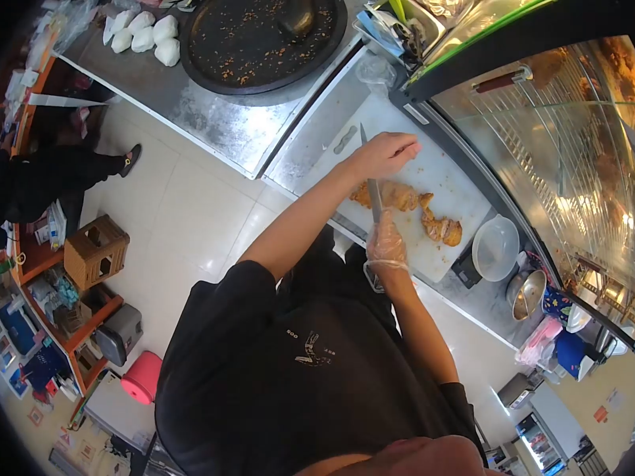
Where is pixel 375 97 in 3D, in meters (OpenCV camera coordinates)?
(0.123, -0.312, 0.467)

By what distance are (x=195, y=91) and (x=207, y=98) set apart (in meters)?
0.047

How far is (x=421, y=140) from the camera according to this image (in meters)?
0.506

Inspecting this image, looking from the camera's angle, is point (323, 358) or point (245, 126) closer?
point (323, 358)

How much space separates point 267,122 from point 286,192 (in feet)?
0.557

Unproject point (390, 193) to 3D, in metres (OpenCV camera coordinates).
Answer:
(0.164, -0.100, 0.531)

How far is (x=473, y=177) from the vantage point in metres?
0.510

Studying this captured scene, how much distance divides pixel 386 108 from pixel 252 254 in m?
0.416

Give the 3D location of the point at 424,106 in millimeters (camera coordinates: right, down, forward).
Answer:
(196, -249, 380)

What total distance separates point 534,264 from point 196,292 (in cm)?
89.6

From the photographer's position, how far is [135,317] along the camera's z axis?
5.318ft

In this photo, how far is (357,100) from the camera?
49.2 cm

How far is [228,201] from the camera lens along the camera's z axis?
1.365 metres

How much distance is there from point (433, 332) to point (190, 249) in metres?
1.395

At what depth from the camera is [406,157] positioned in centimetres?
38.4

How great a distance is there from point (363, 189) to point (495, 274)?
0.464m

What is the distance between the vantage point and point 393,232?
450 mm

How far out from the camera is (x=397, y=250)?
441mm

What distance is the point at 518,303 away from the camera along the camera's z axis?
62.3 centimetres
